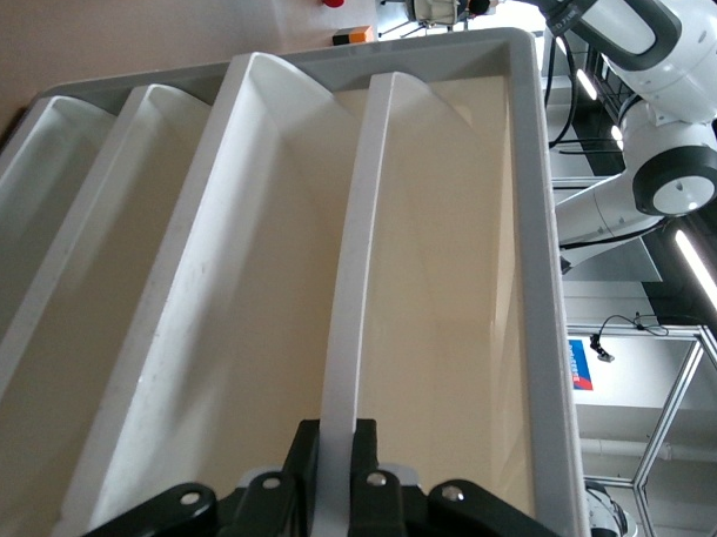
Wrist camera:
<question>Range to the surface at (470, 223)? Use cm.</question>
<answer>29.4 centimetres, roughly.</answer>
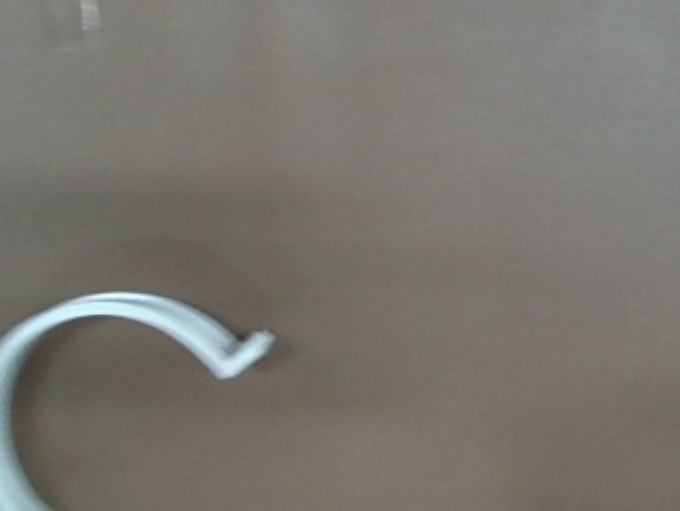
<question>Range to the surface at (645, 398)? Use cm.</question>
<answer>44.5 centimetres, roughly.</answer>
